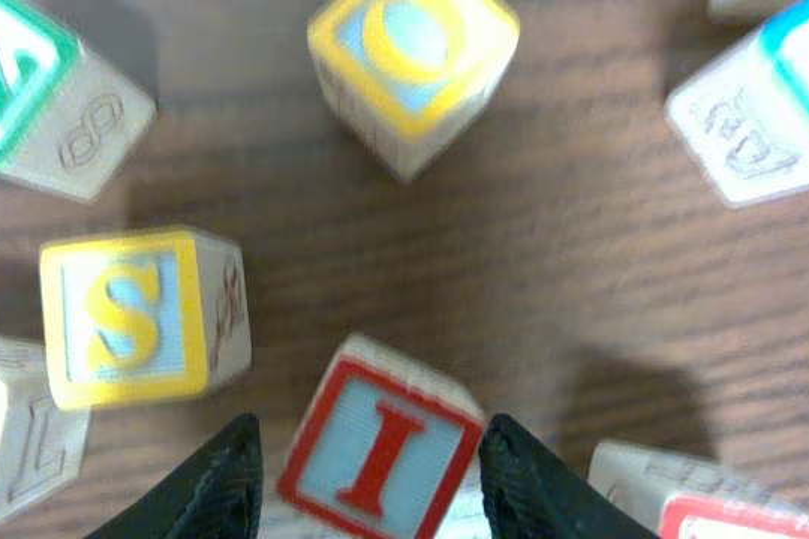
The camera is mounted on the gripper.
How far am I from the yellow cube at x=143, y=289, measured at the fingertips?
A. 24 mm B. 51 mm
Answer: B
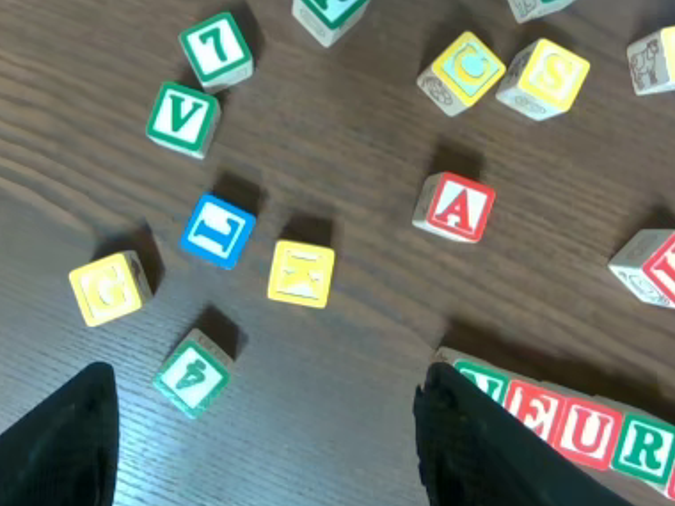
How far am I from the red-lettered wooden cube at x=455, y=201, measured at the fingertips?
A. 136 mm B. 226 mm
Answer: B
